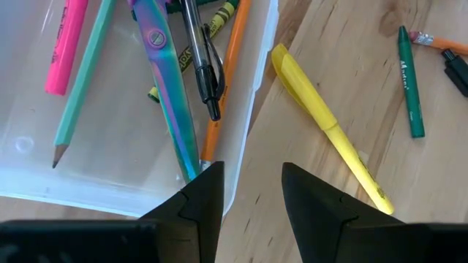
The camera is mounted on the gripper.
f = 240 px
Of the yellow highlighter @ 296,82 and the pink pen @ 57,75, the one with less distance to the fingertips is the yellow highlighter.
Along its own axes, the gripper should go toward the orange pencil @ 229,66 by 1.4 cm to the left and 4.4 cm up.
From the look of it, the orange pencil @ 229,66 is 15.1 cm from the camera.
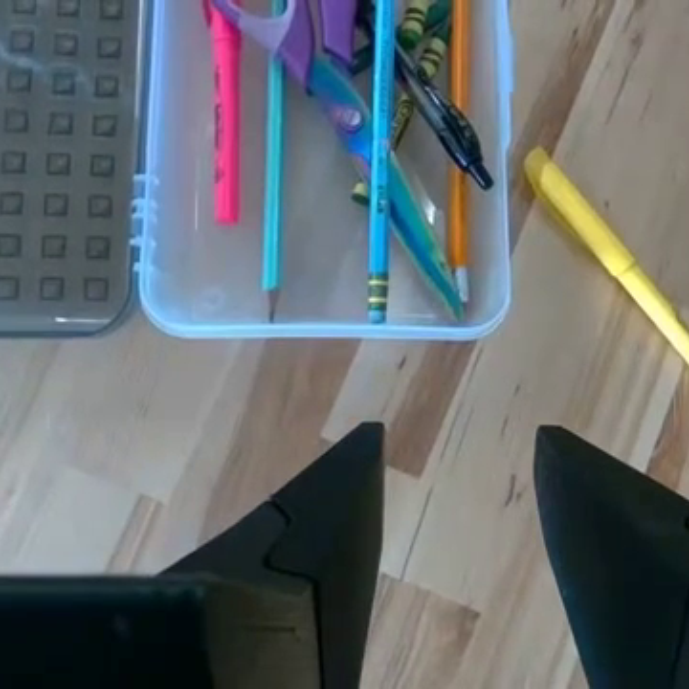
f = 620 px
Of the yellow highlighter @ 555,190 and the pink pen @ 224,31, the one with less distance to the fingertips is the yellow highlighter.
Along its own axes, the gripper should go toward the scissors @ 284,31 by 6.1 cm to the left and 9.0 cm up.
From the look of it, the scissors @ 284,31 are 24.1 cm from the camera.
